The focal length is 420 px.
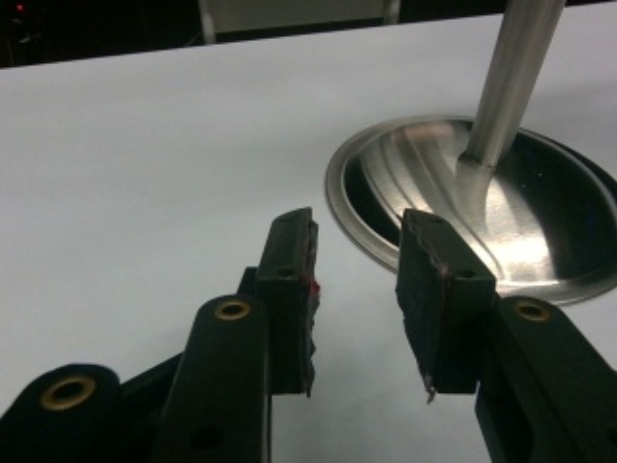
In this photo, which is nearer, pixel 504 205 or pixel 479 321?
pixel 479 321

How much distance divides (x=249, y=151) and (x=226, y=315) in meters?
0.173

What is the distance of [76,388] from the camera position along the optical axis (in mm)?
60

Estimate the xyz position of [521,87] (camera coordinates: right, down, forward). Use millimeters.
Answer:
(87, -59, 168)

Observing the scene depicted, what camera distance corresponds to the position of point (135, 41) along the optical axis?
4.901ft

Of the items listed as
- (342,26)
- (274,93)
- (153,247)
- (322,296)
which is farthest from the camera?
(342,26)

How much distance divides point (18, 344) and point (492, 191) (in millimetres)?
201

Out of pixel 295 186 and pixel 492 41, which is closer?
pixel 295 186

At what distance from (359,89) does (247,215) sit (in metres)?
0.152

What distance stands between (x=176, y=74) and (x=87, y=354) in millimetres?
235

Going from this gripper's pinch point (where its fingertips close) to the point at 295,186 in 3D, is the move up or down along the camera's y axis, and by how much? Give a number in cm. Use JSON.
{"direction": "up", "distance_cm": 2.5}

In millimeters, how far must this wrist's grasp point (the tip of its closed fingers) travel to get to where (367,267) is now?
60

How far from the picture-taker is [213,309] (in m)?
0.073

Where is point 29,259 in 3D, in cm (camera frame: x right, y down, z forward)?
(-11.4, 1.2, 17.4)

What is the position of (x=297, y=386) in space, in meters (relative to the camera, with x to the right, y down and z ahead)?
(-0.002, 0.030, 0.080)

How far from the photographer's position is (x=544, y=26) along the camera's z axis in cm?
15.1

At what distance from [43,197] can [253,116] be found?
0.125m

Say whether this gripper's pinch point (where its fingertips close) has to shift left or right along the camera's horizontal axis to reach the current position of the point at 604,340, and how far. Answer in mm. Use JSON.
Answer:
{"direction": "right", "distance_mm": 91}

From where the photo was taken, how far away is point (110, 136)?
0.811 ft

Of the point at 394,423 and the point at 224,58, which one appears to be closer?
the point at 394,423

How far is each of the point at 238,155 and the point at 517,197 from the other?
144mm

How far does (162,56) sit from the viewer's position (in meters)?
0.337

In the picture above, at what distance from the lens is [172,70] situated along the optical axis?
1.046 ft

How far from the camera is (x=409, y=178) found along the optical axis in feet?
0.672

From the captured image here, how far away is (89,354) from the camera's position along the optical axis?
0.141 metres

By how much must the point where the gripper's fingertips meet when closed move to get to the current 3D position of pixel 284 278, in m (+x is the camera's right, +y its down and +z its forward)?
(-0.017, 0.006, -0.036)

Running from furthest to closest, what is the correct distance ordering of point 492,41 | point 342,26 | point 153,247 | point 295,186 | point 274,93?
point 342,26
point 492,41
point 274,93
point 295,186
point 153,247
